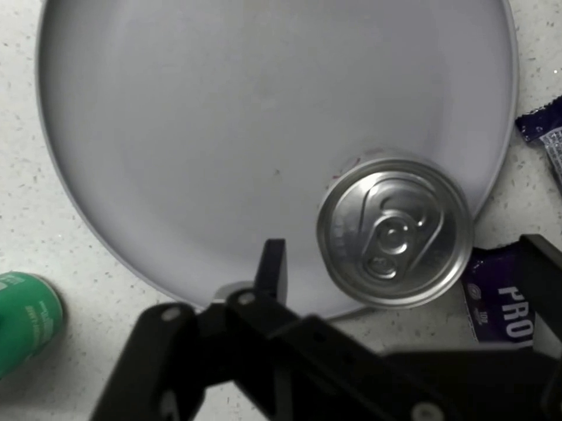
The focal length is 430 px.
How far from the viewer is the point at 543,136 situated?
0.216 meters

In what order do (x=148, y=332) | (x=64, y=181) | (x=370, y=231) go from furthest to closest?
(x=64, y=181) → (x=370, y=231) → (x=148, y=332)

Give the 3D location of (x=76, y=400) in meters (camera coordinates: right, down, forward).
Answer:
(-0.139, 0.130, 0.307)

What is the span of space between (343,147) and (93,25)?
0.158 metres

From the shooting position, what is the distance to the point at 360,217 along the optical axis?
175 mm

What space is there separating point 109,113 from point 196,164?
0.060 m

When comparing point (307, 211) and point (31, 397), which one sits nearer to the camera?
point (307, 211)

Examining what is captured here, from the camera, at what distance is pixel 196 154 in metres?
0.259

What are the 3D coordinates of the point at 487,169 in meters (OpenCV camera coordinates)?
(0.112, -0.022, 0.224)

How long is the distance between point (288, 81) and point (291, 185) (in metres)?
0.059

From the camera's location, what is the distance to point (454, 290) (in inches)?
9.75

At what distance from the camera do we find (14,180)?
0.939ft

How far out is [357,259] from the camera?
17.8 cm

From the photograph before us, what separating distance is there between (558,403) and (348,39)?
208 millimetres

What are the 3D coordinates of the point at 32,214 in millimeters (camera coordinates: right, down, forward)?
(-157, 3, 288)

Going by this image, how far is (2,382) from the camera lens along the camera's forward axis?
0.315 meters

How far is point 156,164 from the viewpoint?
264mm

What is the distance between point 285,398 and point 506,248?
7.03 inches

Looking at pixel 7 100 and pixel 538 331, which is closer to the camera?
pixel 538 331

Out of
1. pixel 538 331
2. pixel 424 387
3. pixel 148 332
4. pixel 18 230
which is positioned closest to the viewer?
pixel 424 387

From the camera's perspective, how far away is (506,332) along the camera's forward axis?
216 mm

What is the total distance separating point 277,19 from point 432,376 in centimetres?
20.9

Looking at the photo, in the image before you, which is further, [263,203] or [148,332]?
[263,203]
